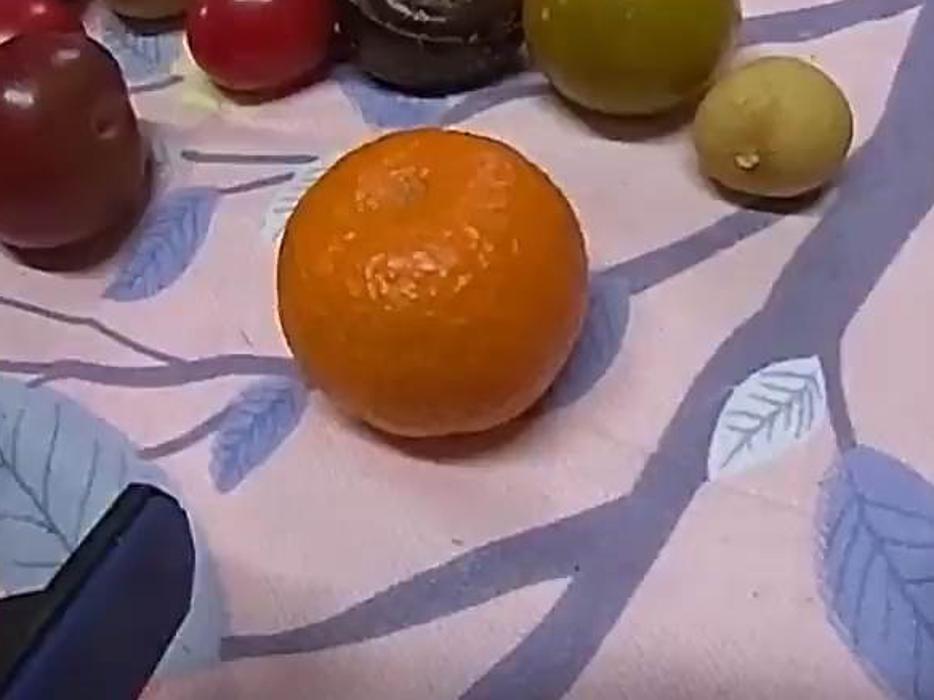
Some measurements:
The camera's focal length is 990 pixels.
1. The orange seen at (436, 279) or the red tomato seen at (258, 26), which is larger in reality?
The orange.
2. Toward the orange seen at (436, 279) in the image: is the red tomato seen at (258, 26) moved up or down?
Down.
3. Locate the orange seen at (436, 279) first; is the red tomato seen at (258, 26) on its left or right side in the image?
Left.
